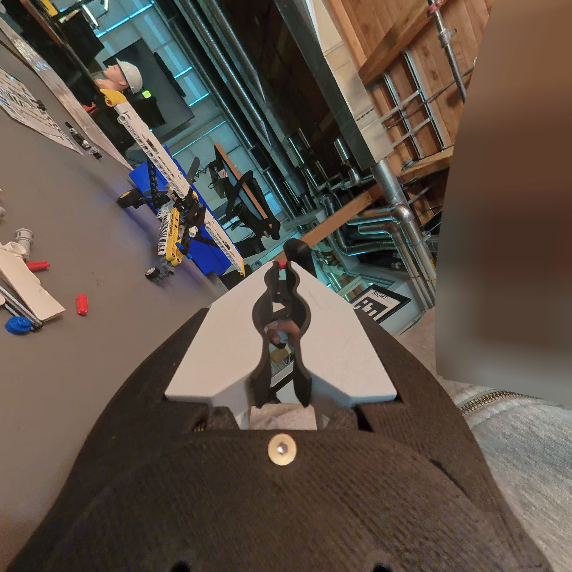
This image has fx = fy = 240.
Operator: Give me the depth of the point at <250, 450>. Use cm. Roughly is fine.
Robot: 5cm or so.
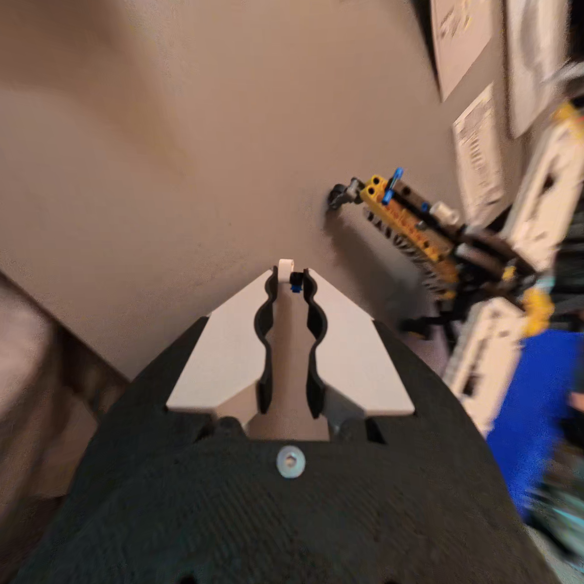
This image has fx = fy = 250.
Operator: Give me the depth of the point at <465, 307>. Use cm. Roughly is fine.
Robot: 19cm or so.
